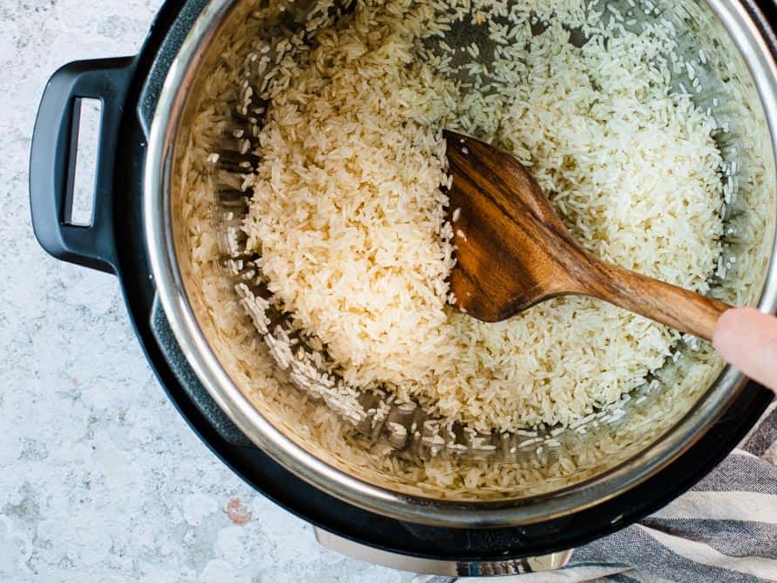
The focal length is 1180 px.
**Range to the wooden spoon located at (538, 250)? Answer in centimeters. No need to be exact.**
about 46 centimeters

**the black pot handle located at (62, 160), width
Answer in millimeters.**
about 30 millimeters

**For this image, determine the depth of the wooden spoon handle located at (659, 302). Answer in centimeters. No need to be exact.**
about 41 centimeters

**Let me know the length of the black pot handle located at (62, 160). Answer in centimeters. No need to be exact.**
about 7 centimeters

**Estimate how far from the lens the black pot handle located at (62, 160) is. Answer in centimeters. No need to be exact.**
about 44 centimeters

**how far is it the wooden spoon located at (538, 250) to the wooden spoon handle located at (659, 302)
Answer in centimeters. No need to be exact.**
about 7 centimeters

